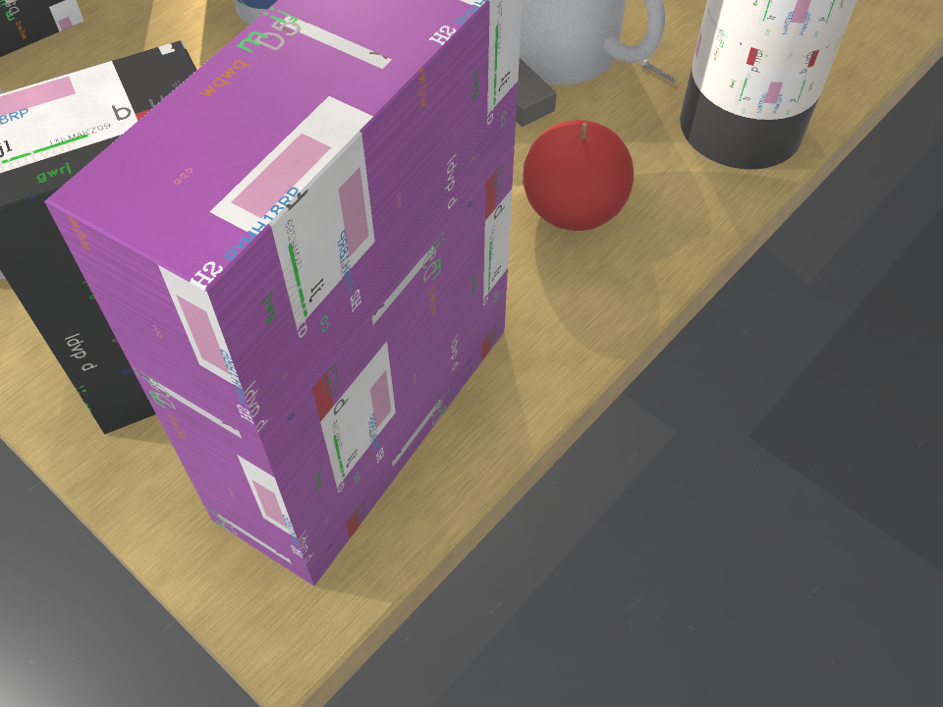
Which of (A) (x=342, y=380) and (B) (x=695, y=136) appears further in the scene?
(B) (x=695, y=136)

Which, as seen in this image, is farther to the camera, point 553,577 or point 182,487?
point 553,577

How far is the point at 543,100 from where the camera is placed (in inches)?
23.87

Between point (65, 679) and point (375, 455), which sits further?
point (65, 679)

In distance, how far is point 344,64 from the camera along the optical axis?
31.4 cm

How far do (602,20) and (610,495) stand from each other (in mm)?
807

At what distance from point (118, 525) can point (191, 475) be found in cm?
6.8

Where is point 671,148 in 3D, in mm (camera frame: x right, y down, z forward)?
(122, -125, 604)

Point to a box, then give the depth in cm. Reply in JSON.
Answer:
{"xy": [309, 253], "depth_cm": 30.4}

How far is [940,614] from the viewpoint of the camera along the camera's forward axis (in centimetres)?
121.4

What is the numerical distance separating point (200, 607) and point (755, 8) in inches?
15.74

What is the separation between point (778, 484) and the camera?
1.310 m

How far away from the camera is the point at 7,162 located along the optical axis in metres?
0.373

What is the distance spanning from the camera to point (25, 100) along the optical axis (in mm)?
392

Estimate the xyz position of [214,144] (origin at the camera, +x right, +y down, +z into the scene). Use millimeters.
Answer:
(-76, -62, 294)

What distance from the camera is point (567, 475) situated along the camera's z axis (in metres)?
1.317

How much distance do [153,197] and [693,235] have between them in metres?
0.358

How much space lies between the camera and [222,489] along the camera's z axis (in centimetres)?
41.3
